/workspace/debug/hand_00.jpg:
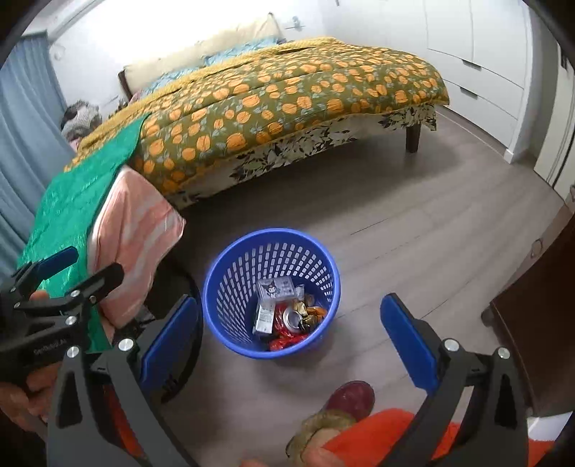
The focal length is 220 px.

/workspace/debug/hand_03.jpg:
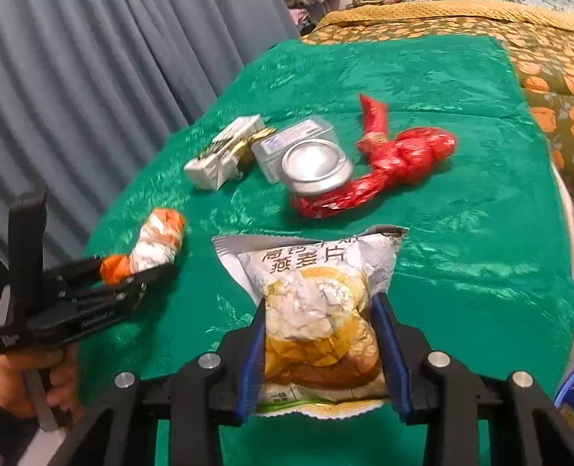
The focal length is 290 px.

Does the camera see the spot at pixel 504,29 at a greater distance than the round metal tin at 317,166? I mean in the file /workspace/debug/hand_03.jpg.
Yes.
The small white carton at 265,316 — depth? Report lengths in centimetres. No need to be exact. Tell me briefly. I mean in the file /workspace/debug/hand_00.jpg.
51 cm, roughly.
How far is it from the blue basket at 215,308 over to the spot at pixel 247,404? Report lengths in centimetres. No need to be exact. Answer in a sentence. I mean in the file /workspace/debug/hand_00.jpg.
I get 32 cm.
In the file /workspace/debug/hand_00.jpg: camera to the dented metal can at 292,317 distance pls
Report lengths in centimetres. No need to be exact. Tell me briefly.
Depth: 50 cm.
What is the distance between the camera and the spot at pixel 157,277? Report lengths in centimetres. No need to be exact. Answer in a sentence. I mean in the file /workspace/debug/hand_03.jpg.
The depth is 23 cm.
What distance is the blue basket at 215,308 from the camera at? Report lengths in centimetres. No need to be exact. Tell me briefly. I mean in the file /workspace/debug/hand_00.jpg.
39 cm.
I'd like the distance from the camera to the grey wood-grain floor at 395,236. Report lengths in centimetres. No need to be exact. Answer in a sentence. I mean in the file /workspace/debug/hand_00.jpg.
I'd say 67 cm.
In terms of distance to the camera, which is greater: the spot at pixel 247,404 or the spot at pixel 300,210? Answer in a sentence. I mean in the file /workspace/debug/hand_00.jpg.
The spot at pixel 300,210 sits farther back.
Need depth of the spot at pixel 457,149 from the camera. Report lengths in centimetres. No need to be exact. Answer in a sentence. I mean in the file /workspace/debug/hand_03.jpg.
Its depth is about 25 cm.
